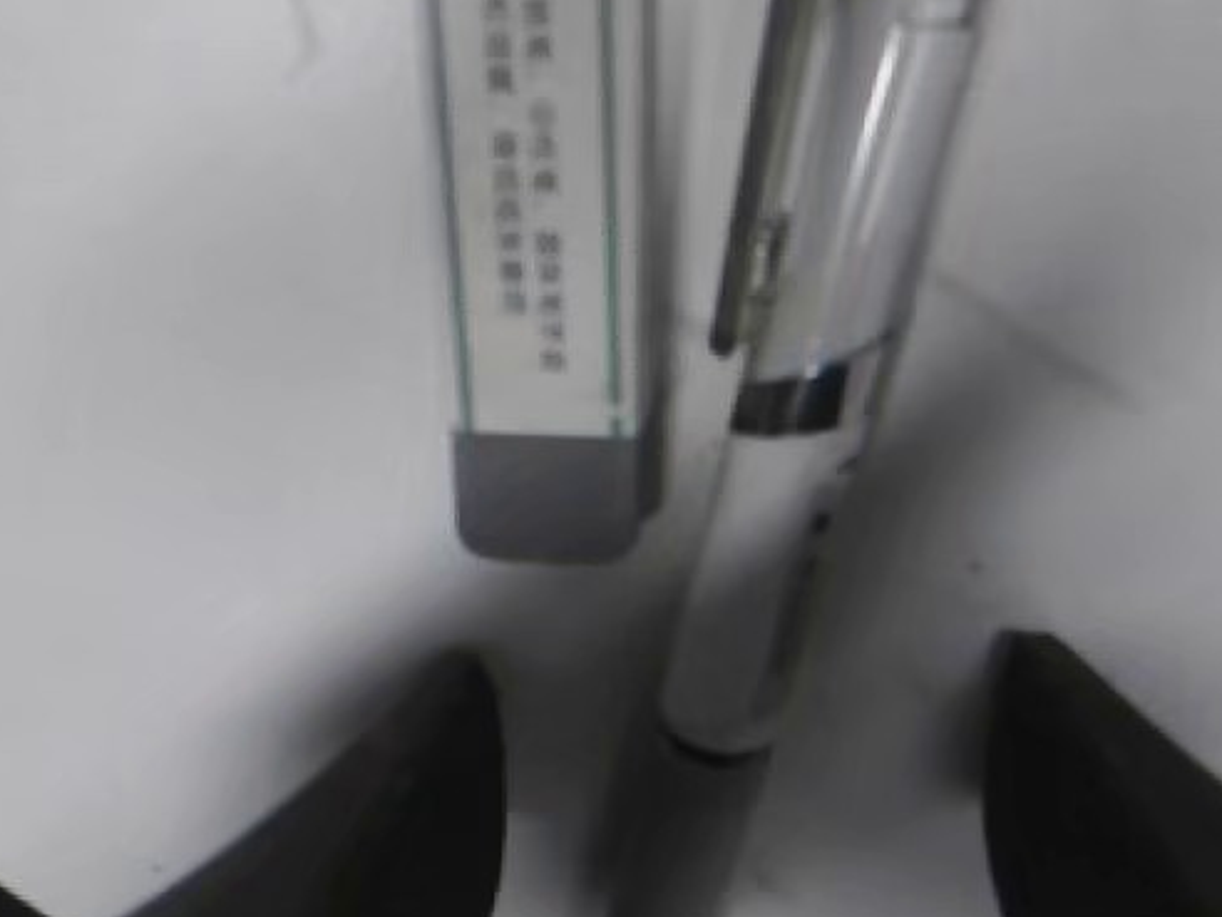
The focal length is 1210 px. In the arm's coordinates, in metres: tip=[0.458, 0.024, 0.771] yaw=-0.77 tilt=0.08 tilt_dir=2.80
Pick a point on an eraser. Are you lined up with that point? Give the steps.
Eraser: pixel (540, 237)
Where the gripper would land: (749, 744)
Offset right in the picture ≈ -0.015 m
Offset up in the picture ≈ 0.053 m
Picture right, in the arm's axes = (cos(yaw), sin(yaw)) = (cos(-0.77), sin(-0.77)) = (0.718, -0.696)
Picture up, in the arm's axes = (-sin(yaw), cos(yaw)) = (0.696, 0.718)
Move = offset right · picture right + offset up · picture up = -0.015 · (0.718, -0.696) + 0.053 · (0.696, 0.718) = (0.026, 0.048) m
Goal = tip + move = (0.458, 0.024) + (0.026, 0.048) = (0.484, 0.072) m
Distance to move = √(0.026² + 0.048²) = 0.055 m
Lined up (within 0.02 m)? 0.055 ≥ 0.02, so no
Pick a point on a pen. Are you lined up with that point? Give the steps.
Pen: pixel (758, 585)
Where the gripper would land: (749, 744)
Offset right in the picture ≈ 0.001 m
Offset up in the picture ≈ 0.022 m
Picture right, in the arm's axes = (cos(yaw), sin(yaw)) = (cos(-0.77), sin(-0.77)) = (0.718, -0.696)
Picture up, in the arm's axes = (-sin(yaw), cos(yaw)) = (0.696, 0.718)
Move = offset right · picture right + offset up · picture up = 0.001 · (0.718, -0.696) + 0.022 · (0.696, 0.718) = (0.016, 0.015) m
Goal = tip + move = (0.458, 0.024) + (0.016, 0.015) = (0.474, 0.039) m
Distance to move = √(0.016² + 0.015²) = 0.022 m
Lined up (within 0.02 m)? 0.022 ≥ 0.02, so no
